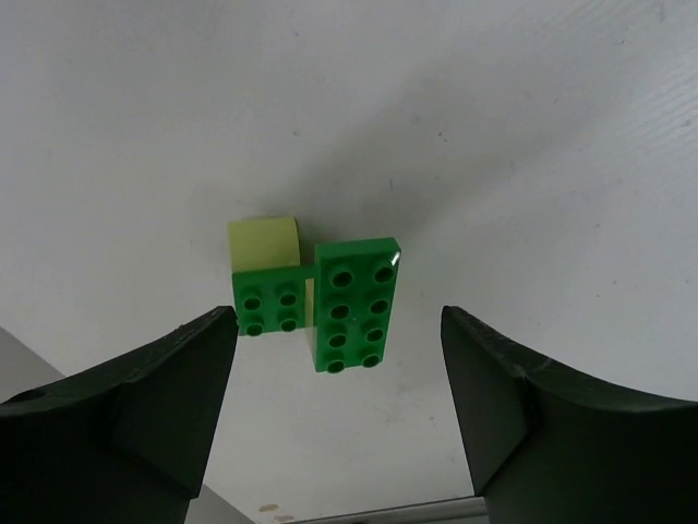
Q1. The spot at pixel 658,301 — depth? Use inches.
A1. 6.9 in

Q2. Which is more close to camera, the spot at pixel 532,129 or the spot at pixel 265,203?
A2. the spot at pixel 532,129

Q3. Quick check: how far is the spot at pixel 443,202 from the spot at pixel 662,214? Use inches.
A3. 3.2 in

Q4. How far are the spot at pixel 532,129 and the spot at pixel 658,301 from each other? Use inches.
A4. 3.6 in

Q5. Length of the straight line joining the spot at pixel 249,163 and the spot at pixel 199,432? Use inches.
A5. 4.8 in

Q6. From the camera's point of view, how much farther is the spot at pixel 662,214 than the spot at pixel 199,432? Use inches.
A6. 1.6 in

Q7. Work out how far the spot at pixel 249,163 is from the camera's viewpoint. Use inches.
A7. 7.7 in

